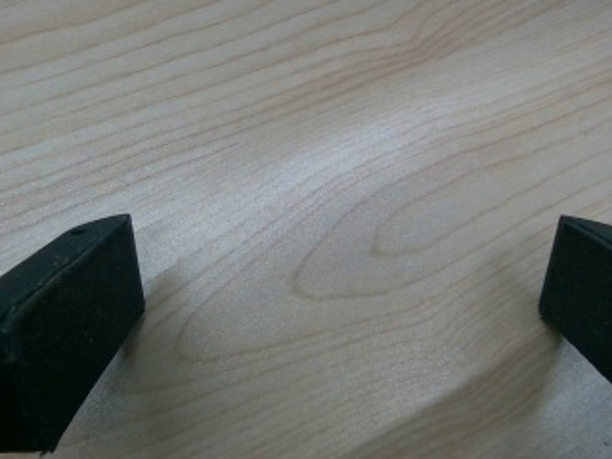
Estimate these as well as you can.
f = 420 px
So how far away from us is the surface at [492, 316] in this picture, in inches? 4 inches
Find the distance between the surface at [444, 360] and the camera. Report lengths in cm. 9 centimetres
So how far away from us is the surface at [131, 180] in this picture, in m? 0.11 metres
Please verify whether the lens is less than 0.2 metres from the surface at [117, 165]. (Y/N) Y
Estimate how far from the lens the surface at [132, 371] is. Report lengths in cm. 9 centimetres
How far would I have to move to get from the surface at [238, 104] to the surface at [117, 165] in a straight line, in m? 0.04 metres
